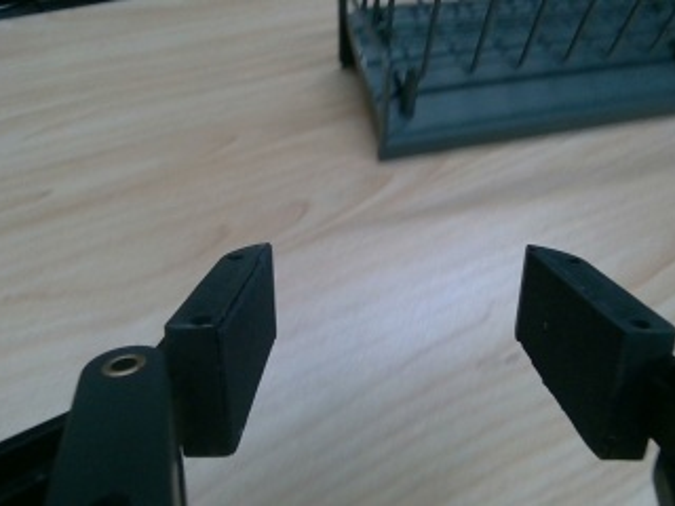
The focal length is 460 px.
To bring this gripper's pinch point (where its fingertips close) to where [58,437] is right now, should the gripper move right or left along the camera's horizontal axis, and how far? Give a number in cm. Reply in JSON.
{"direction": "left", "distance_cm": 5.3}

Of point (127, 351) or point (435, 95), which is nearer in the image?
point (127, 351)

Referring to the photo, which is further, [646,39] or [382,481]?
[646,39]

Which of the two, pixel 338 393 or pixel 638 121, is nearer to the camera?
pixel 338 393

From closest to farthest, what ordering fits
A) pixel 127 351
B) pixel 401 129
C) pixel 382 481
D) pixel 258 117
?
pixel 127 351
pixel 382 481
pixel 401 129
pixel 258 117

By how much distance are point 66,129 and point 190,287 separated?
13.5 cm

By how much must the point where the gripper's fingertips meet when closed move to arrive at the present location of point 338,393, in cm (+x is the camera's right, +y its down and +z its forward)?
(-1.3, 4.9, 7.1)

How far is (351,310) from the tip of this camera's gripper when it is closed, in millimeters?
94

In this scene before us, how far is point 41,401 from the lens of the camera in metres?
0.180

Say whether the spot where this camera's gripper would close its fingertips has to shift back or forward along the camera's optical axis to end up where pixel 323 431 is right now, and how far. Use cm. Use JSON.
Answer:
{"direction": "forward", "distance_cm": 6.3}

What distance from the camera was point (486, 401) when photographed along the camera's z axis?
183 millimetres

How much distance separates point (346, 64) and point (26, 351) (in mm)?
242

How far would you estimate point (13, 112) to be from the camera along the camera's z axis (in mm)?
272

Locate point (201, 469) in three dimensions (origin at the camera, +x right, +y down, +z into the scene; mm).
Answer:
(-50, 79, 168)

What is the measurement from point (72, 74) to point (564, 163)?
1.006 ft

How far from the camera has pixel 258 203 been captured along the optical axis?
0.780 feet

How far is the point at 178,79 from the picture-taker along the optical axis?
0.967 feet

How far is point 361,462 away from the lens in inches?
6.69

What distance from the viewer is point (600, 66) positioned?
0.898ft

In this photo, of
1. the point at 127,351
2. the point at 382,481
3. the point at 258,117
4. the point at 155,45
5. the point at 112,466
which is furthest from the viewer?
the point at 155,45

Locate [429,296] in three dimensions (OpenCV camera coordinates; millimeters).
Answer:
(42, 20, 209)

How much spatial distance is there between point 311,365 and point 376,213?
0.086 metres

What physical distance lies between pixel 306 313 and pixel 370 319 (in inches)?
1.10

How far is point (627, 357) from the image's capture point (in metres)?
0.069

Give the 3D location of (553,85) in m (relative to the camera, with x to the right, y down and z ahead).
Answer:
(0.129, -0.100, 0.266)

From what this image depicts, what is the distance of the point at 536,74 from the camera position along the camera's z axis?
0.875 ft

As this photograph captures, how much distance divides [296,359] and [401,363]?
0.044 m
